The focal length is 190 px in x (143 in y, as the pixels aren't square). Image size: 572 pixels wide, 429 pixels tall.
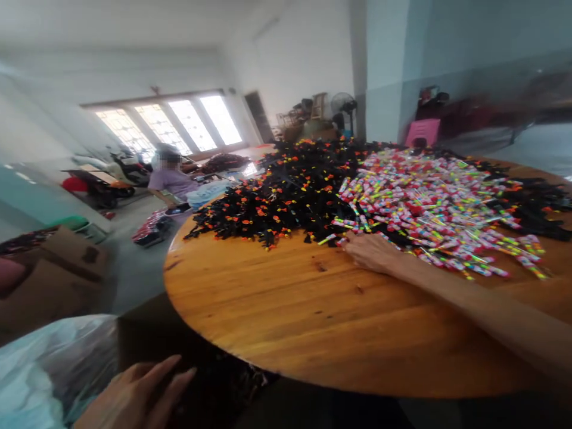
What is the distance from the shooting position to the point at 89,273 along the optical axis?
1749 millimetres

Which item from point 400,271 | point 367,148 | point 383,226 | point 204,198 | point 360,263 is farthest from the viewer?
point 204,198

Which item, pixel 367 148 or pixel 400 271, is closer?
pixel 400 271

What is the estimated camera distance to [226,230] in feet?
1.94

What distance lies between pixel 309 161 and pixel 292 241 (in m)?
0.30

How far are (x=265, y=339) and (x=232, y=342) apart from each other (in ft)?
0.19

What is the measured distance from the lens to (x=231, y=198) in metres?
0.71

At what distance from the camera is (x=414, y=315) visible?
27.3cm

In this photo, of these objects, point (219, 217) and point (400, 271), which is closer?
point (400, 271)

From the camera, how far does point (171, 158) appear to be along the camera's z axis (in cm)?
200.8

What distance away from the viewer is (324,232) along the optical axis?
473 millimetres

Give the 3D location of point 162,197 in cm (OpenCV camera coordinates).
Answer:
(-146.2, -27.1, 234.1)

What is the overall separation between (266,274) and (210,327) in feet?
0.49

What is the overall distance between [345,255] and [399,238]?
0.13 metres

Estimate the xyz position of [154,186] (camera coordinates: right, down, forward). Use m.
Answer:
(-1.439, -0.400, 2.161)

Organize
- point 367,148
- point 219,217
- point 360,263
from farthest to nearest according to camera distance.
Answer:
point 219,217 → point 367,148 → point 360,263

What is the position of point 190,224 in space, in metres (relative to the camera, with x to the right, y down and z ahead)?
(-0.373, 0.051, 0.761)

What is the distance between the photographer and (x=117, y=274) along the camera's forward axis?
1.73 meters

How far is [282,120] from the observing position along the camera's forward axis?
6.21 meters

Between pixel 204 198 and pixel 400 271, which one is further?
pixel 204 198

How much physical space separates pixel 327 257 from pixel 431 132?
3.16m

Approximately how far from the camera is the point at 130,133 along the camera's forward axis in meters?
5.70

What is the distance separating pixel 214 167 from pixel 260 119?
20.031 ft
